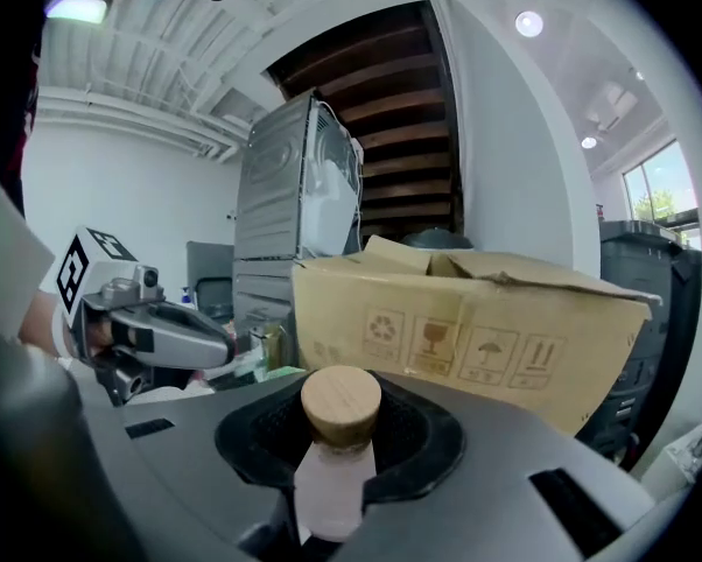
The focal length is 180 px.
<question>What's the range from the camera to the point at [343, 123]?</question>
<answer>824 mm</answer>
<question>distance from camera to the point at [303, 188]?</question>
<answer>633 mm</answer>
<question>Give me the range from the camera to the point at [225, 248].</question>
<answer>1796 mm</answer>
